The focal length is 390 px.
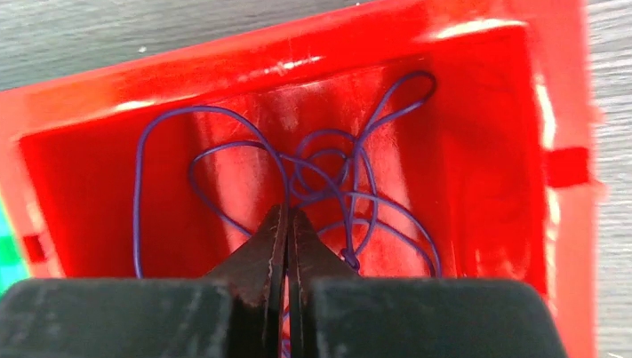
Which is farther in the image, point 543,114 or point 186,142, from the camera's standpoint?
point 186,142

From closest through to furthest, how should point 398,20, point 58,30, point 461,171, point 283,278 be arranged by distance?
point 398,20 → point 283,278 → point 461,171 → point 58,30

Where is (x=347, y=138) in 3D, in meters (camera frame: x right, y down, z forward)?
(0.012, -0.016, 0.147)

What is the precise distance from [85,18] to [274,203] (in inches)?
4.25

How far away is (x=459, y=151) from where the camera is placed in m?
0.130

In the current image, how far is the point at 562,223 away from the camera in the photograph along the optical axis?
0.247 feet

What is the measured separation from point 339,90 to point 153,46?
7.7cm

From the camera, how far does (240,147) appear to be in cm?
15.3

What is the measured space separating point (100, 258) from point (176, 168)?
1.94 inches

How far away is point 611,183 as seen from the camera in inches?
5.69

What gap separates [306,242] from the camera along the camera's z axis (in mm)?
106

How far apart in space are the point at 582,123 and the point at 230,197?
122 millimetres

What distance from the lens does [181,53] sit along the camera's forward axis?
72mm

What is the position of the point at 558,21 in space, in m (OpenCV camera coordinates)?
(0.041, -0.027, 0.066)

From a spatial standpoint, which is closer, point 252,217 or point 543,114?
point 543,114

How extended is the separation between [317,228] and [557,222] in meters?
0.095

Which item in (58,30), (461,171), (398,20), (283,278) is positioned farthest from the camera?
(58,30)

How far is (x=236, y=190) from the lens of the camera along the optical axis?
0.517 feet

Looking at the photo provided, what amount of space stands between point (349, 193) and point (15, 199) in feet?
0.347

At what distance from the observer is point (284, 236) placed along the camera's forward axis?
11.1cm

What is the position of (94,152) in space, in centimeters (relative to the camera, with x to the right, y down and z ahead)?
(-6.1, -0.7, 10.2)

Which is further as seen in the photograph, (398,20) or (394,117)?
(394,117)

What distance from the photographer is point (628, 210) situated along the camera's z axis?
5.76 inches
